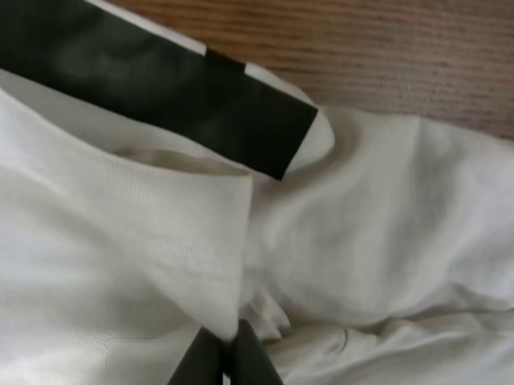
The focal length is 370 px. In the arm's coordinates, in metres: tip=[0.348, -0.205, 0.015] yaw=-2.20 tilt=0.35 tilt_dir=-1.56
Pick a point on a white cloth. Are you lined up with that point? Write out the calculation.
White cloth: pixel (58, 251)
Spot straight below the gripper: (205, 294)
Offset right in the picture ≈ -0.042 m
Offset up in the picture ≈ 0.018 m
Picture right, in the arm's axes = (cos(yaw), sin(yaw)) = (cos(-2.20), sin(-2.20)) = (-0.589, -0.808)
Picture up, in the arm's axes = (-sin(yaw), cos(yaw)) = (0.808, -0.589)
Move = offset right × picture right + offset up × picture up = -0.042 × (-0.589, -0.808) + 0.018 × (0.808, -0.589) = (0.039, 0.023) m
Goal = tip + move = (0.348, -0.205) + (0.039, 0.023) = (0.387, -0.182) m
Distance to move = √(0.039² + 0.023²) = 0.045 m
Lined up (within 0.02 m)? 0.045 ≥ 0.02, so no
